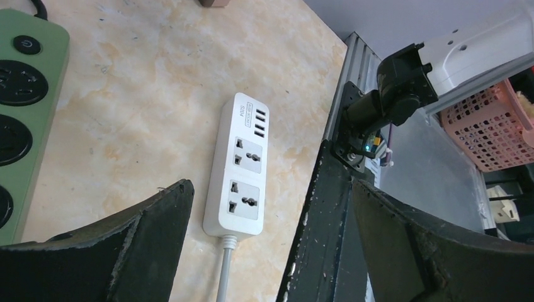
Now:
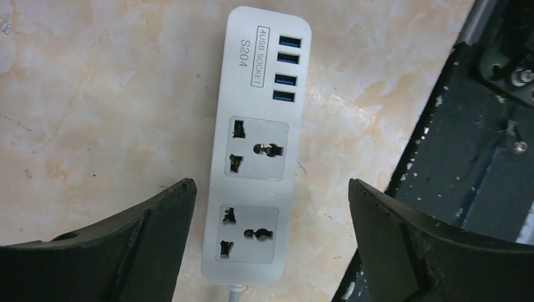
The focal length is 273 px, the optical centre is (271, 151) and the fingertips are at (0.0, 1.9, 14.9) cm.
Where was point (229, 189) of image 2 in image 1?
[234, 172]
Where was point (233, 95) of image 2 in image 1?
[237, 127]
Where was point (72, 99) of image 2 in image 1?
[133, 115]
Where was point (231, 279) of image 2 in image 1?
[235, 226]
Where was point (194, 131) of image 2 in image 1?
[201, 150]
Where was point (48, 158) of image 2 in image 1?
[108, 144]
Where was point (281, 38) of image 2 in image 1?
[257, 110]
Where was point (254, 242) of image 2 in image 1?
[247, 205]
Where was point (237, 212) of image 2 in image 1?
[238, 186]
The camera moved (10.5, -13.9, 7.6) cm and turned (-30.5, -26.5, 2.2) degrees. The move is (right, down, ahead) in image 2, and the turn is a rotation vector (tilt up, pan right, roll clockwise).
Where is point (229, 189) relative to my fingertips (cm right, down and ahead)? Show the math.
In image 1: (234, 172)
Lens distortion: small
Without the rotation = (234, 172) rotated by (30.5, 26.5, -2.2) degrees = (368, 10)
Disparity in y = 10 - 189 = -179 px
Pixels from centre = 10 - 151 = -141 px
Depth = (focal length · move down - pixels from centre · move ahead) / disparity = (273 · (-13.9) - (-141) · 7.6) / (-179) = (-3794.7 - (-1071.6)) / (-179) = -2723.1 / (-179) = 15.2 cm
Right of the camera = (x - centre x) · depth / focal length = (229 - 271) · 15.2 / 273 = -2.3 cm
Down from the camera = (y - centre y) · depth / focal length = (189 - 151) · 15.2 / 273 = 2.1 cm
Offset = (right, down, depth) - fingertips = (-2.3, 2.1, 15.2) - (0.0, 1.9, 14.9) = (-2.3, 0.2, 0.3) cm
Between the fingers? maybe
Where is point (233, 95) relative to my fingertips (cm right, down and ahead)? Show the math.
In image 1: (237, 127)
Lens distortion: small
Without the rotation = (237, 127) rotated by (30.5, 26.5, -2.2) degrees = (373, -55)
Disparity in y = -55 - 95 = -150 px
Pixels from centre = -55 - 151 = -206 px
Depth = (focal length · move down - pixels from centre · move ahead) / disparity = (273 · (-13.9) - (-206) · 7.6) / (-150) = (-3794.7 - (-1565.6)) / (-150) = -2229.1 / (-150) = 14.9 cm
Right of the camera = (x - centre x) · depth / focal length = (233 - 271) · 14.9 / 273 = -2.1 cm
Down from the camera = (y - centre y) · depth / focal length = (95 - 151) · 14.9 / 273 = -3.1 cm
Offset = (right, down, depth) - fingertips = (-2.1, -3.1, 14.9) - (0.0, 1.9, 14.9) = (-2.1, -5.0, 0.0) cm
Between the fingers? no
